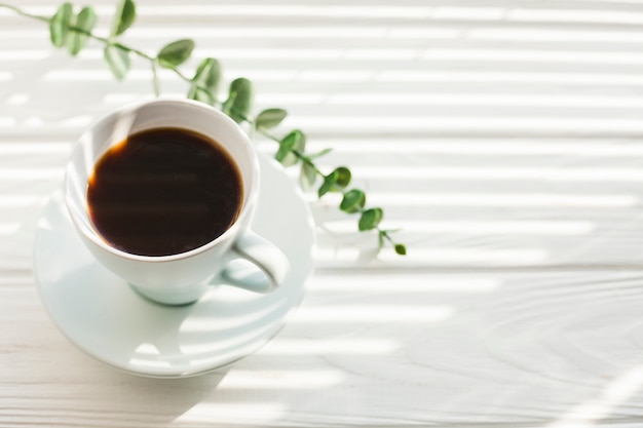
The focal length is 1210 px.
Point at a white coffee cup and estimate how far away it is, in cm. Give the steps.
Pixel: (196, 261)
Opposite edges: (104, 117), (260, 292)
Apparent span = sqrt((260 - 104)^2 + (292 - 117)^2) = 234 px
Actual span: about 11.3 cm
Depth = focal length * actual span / apparent span = 1210 * 11.3 / 234 = 58.4 cm
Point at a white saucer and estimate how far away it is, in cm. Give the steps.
Pixel: (172, 326)
Opposite edges: (50, 314), (311, 271)
Apparent span = sqrt((311 - 50)^2 + (314 - 271)^2) = 265 px
Actual span: about 13.5 cm
Depth = focal length * actual span / apparent span = 1210 * 13.5 / 265 = 61.6 cm
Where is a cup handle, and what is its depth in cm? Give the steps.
Pixel: (258, 266)
Opposite edges: (231, 256), (288, 274)
Apparent span = sqrt((288 - 231)^2 + (274 - 256)^2) = 60 px
Actual span: about 2.9 cm
Depth = focal length * actual span / apparent span = 1210 * 2.9 / 60 = 58.5 cm
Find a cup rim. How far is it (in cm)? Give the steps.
Pixel: (191, 253)
Opposite edges: (66, 197), (257, 170)
Apparent span = sqrt((257 - 66)^2 + (197 - 170)^2) = 193 px
Actual span: about 9.1 cm
Depth = focal length * actual span / apparent span = 1210 * 9.1 / 193 = 57.1 cm
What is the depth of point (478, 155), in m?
0.704
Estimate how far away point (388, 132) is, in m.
0.708
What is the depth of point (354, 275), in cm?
66.3
